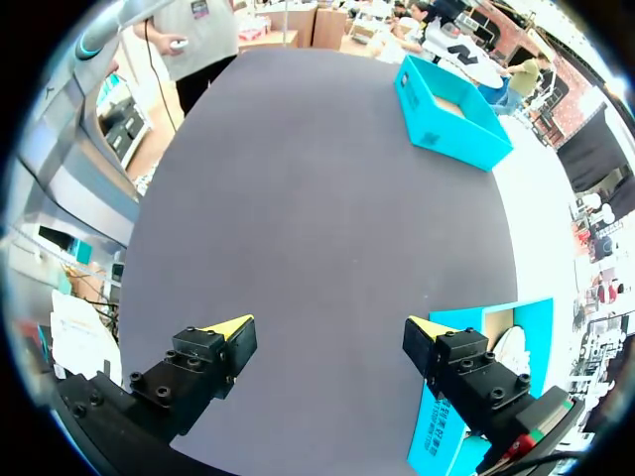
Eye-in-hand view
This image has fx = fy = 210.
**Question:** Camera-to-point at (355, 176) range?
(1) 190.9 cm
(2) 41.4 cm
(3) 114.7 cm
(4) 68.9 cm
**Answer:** (2)

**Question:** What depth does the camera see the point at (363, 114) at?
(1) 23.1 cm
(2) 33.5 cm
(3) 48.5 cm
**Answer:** (3)

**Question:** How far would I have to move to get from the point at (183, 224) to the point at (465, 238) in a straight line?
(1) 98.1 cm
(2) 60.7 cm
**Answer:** (2)

